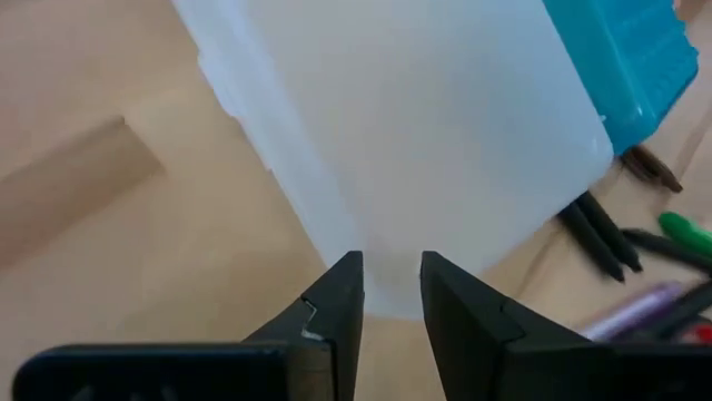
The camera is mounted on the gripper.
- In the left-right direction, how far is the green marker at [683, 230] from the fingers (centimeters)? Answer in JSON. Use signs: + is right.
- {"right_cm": 17.4}
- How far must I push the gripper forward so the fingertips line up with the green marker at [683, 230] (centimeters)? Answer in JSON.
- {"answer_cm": 9.0}
